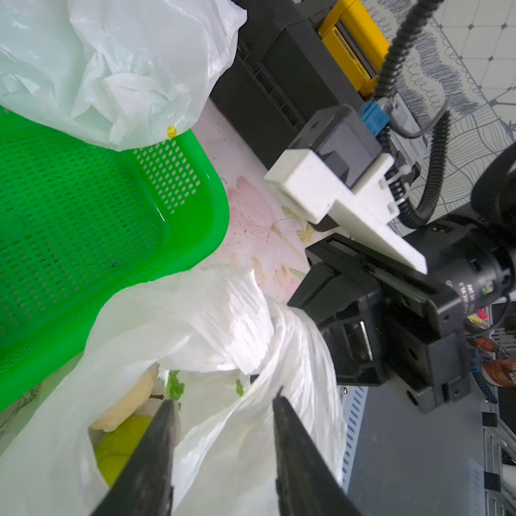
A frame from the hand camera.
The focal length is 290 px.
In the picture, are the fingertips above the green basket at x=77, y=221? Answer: No.
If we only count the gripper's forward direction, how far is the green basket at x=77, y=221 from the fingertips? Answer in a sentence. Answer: That'd be 9.7 inches.
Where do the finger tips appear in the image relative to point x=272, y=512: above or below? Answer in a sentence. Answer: In the image, the finger tips are above point x=272, y=512.
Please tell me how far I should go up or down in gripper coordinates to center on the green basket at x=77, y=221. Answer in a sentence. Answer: It's 1.3 inches down in the gripper's frame.
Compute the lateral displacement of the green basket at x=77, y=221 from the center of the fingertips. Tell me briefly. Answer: Roughly 6.6 inches to the left.
